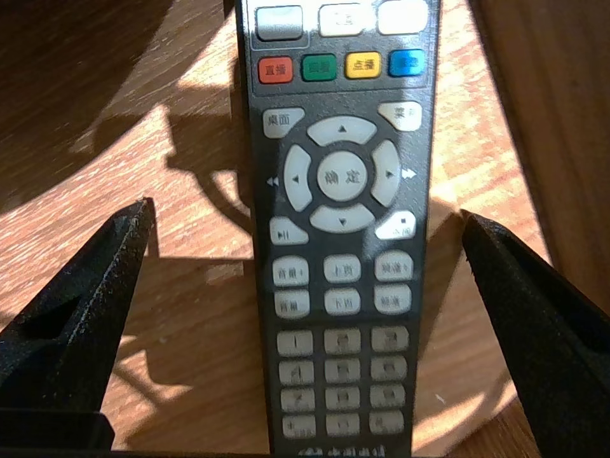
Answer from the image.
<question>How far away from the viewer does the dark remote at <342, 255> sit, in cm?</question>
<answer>It's about 11 centimetres away.</answer>
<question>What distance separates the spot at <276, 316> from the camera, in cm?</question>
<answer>12 centimetres, roughly.</answer>
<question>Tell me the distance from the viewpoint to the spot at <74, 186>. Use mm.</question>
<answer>It's 121 millimetres away.</answer>
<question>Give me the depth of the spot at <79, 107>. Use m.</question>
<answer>Estimated at 0.11 metres.</answer>
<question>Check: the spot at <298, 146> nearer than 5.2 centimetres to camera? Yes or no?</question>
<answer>no</answer>
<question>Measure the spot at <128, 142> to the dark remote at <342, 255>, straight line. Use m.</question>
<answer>They're about 0.07 metres apart.</answer>
